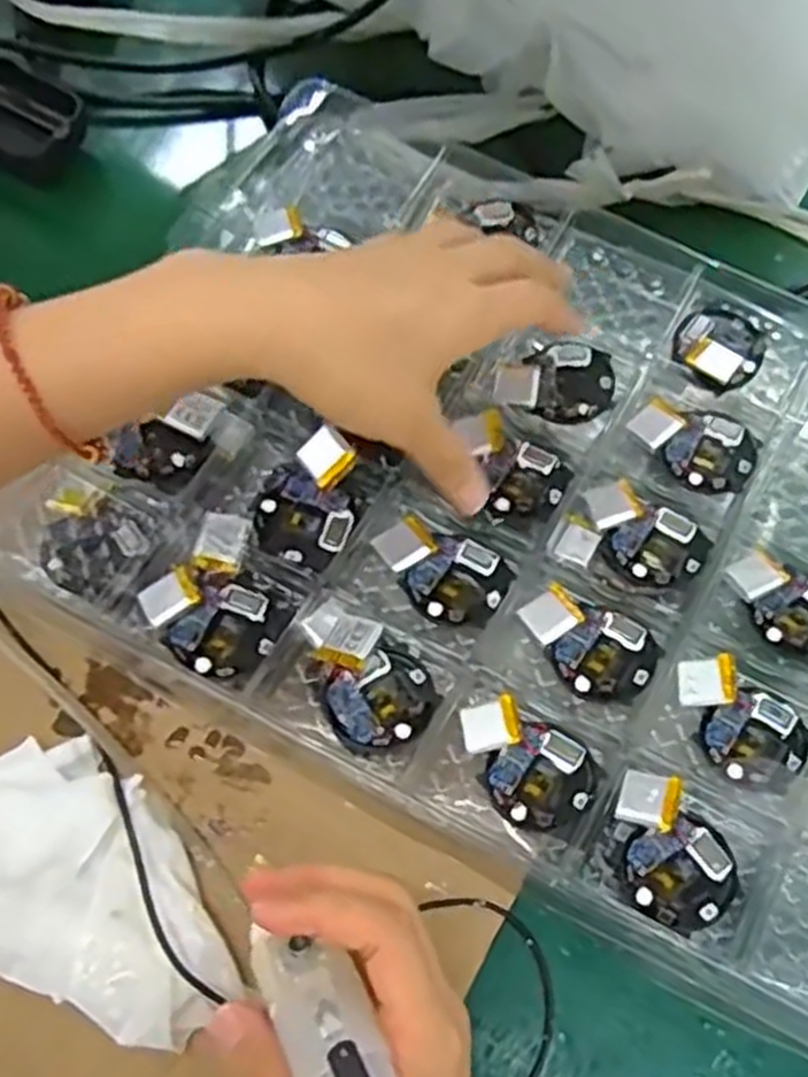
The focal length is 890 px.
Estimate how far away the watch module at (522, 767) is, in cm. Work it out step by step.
Opposite edges: (460, 715), (592, 805)
Physical size ≈ 6.3 cm
Apparent size = √((592 - 460)² + (805 - 715)²) = 160 px
Depth = focal length × physical size / apparent size = 890 × 6.3 / 160 = 35.0 cm
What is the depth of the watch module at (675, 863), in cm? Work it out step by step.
Opposite edges: (677, 777), (677, 934)
Physical size ≈ 6.0 cm
Apparent size = 934 - 777 = 157 px
Depth = focal length × physical size / apparent size = 890 × 6.0 / 157 = 34.0 cm
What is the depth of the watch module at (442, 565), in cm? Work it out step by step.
Opposite edges: (372, 539), (498, 609)
Physical size ≈ 6.1 cm
Apparent size = √((498 - 372)² + (609 - 539)²) = 144 px
Depth = focal length × physical size / apparent size = 890 × 6.1 / 144 = 37.7 cm
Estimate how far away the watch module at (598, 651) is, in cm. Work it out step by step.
Opposite edges: (516, 613), (651, 679)
Physical size ≈ 6.3 cm
Apparent size = √((651 - 516)² + (679 - 613)²) = 150 px
Depth = focal length × physical size / apparent size = 890 × 6.3 / 150 = 37.4 cm
